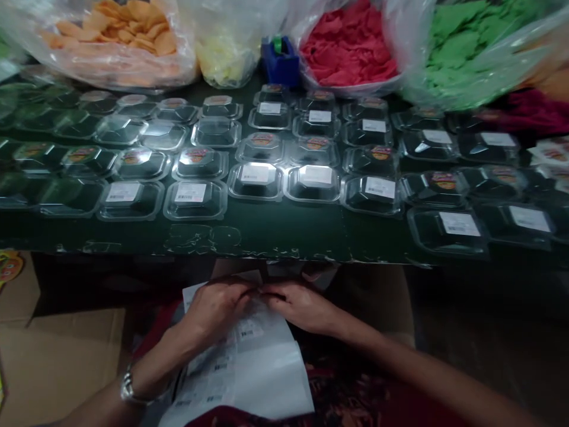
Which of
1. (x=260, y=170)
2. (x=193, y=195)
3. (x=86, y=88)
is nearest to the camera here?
(x=193, y=195)

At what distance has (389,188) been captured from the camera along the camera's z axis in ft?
0.924

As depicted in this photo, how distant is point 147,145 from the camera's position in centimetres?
29.1

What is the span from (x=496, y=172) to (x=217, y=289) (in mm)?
456

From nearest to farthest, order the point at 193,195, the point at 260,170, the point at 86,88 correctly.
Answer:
the point at 193,195, the point at 260,170, the point at 86,88

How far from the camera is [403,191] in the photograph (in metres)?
0.314

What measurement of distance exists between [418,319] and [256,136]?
46.21 inches

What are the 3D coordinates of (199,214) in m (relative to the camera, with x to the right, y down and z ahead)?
(-0.121, 0.001, 0.244)

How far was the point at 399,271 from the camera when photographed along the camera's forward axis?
0.424 meters

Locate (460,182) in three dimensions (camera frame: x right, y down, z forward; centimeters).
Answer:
(26.7, -6.4, 34.6)

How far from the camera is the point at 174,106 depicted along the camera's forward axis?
312 mm

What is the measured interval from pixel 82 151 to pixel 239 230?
29.4cm

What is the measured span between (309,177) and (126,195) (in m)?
0.252

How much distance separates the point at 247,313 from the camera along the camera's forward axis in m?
0.290

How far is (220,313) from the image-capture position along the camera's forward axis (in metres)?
0.212

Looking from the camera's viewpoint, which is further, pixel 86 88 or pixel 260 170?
pixel 86 88

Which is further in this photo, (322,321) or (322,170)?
(322,170)

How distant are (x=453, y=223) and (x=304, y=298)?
223 mm

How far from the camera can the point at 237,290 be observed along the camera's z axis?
0.236 m

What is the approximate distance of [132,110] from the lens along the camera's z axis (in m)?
0.318

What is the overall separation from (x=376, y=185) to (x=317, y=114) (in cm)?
20.4

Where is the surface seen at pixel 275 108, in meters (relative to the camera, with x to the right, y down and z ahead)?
(-0.020, -0.256, 0.343)

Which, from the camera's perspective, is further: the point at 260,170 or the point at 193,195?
the point at 260,170
